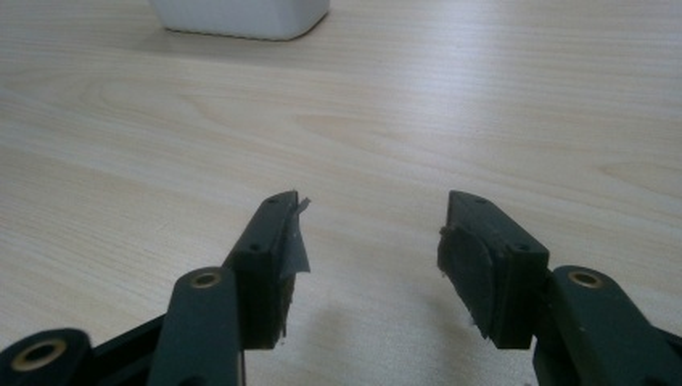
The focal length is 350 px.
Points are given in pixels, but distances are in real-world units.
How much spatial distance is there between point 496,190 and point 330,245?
7.5cm

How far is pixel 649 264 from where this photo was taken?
12.5cm

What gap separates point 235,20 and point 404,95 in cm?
14.8

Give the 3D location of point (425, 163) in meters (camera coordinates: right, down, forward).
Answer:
(0.041, -0.015, 0.166)

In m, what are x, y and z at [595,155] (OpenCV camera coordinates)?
(0.117, -0.018, 0.158)

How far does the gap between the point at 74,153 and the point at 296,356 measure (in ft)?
0.579

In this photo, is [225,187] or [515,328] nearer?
[515,328]

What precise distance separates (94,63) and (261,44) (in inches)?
5.19

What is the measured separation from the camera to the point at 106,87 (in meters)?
0.239

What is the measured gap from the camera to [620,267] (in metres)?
0.126

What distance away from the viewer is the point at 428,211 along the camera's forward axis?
14.6cm

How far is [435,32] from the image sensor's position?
0.242 metres

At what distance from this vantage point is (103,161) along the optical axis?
7.47 inches

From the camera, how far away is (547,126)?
0.568ft

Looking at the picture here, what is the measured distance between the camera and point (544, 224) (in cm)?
13.8

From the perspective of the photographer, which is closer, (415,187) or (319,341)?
(319,341)

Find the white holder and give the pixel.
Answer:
[242, 16]

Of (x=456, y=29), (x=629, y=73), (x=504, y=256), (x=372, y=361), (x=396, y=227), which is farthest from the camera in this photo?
(x=456, y=29)
